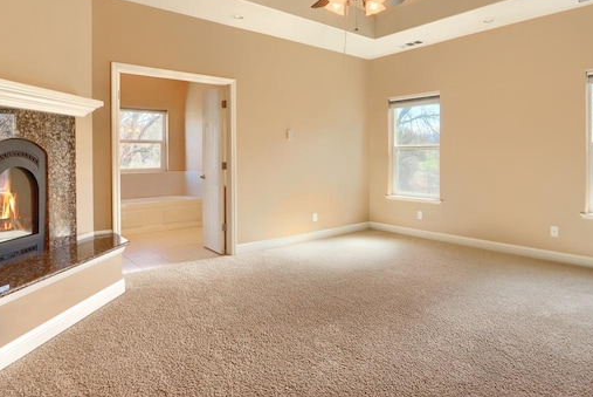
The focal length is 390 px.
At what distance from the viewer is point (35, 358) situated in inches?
99.1

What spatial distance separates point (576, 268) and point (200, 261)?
409 centimetres

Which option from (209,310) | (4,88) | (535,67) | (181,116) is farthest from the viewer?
(181,116)

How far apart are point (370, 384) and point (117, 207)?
3033 millimetres

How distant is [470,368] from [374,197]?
418 cm

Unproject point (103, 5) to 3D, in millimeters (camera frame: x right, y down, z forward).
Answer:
(-1812, -1827, 3789)

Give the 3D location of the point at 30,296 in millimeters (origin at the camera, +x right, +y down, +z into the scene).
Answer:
(-1644, 607, 2621)

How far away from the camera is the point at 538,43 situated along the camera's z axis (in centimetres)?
417

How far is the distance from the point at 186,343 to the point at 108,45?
291cm

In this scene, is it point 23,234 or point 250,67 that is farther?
point 250,67

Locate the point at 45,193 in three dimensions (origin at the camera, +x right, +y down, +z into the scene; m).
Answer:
(-1.95, -0.04, 3.24)

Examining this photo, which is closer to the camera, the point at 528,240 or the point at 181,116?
the point at 528,240

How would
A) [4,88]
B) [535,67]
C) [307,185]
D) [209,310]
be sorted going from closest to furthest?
[4,88] → [209,310] → [535,67] → [307,185]

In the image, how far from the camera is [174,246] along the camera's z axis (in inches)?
218

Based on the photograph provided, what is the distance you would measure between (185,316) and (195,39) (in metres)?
2.99

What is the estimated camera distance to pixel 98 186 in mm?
3933

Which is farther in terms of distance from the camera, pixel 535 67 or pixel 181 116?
pixel 181 116

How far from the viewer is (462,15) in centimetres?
415

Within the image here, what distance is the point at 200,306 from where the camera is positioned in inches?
129

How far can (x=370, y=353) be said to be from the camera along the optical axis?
95.3 inches

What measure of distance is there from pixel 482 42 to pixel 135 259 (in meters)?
4.99

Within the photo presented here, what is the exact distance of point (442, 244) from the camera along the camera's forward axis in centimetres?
519

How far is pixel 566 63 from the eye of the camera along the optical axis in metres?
3.97
